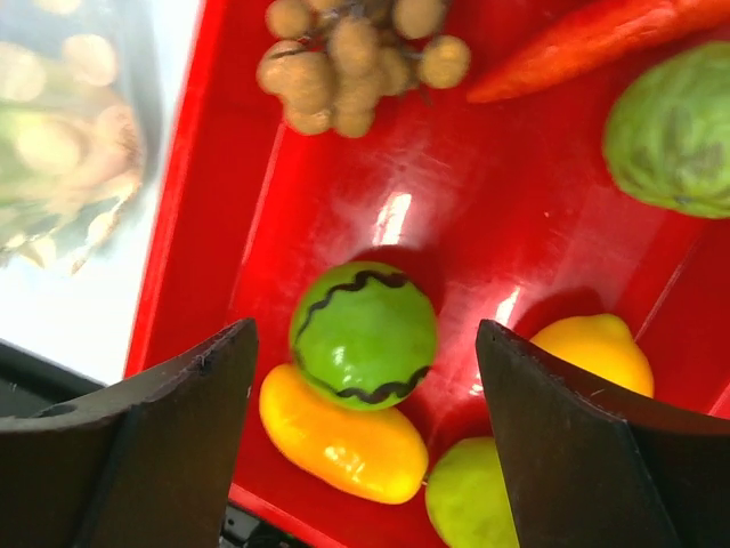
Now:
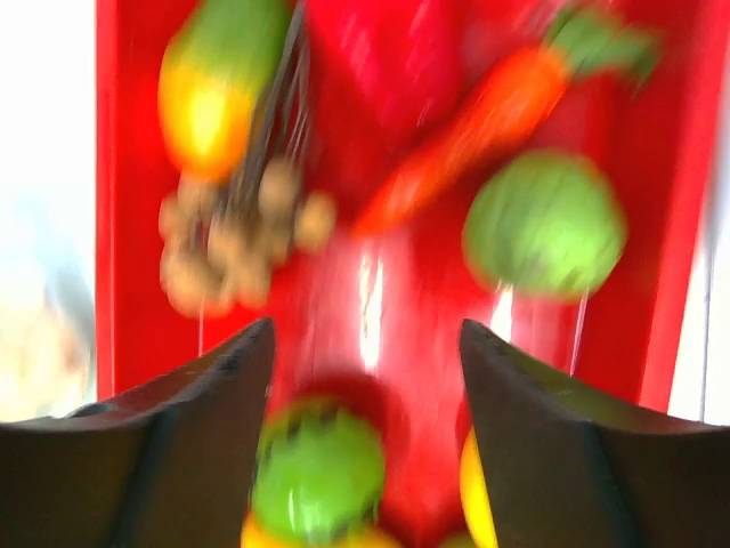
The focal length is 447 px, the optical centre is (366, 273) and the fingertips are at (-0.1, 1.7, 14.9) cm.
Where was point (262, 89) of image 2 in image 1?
out of view
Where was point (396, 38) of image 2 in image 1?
out of view
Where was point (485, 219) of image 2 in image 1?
[650, 101]
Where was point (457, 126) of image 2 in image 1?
out of view
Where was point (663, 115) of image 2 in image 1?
out of view
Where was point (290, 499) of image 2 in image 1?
[338, 354]
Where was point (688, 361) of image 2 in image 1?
out of view
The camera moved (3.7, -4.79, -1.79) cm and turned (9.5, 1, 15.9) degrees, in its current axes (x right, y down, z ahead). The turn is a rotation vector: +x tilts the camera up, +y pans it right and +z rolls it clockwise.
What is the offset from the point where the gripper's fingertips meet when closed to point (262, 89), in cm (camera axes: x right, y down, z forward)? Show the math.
In image 1: out of view, so can't triangulate
Depth by eye ~ 25.6 cm
Right of the camera = (x - centre x) * depth / focal length = (262 - 366) * 25.6 / 447 = -6.0 cm
Down from the camera = (y - centre y) * depth / focal length = (89 - 273) * 25.6 / 447 = -10.5 cm
From the fingertips = (right, down, depth) - fingertips = (-6.0, -10.5, 25.6) - (-0.1, 1.7, 14.9) = (-5.9, -12.2, 10.7) cm
Is that point where the fingertips would close? no
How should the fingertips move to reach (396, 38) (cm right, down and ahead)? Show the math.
In image 1: out of view, so can't triangulate
Depth by eye ~ 23.4 cm
Right of the camera = (x - centre x) * depth / focal length = (396 - 366) * 23.4 / 447 = 1.6 cm
Down from the camera = (y - centre y) * depth / focal length = (38 - 273) * 23.4 / 447 = -12.3 cm
From the fingertips = (right, down, depth) - fingertips = (1.6, -12.3, 23.4) - (-0.1, 1.7, 14.9) = (1.7, -14.0, 8.5) cm
Is that point where the fingertips would close? no
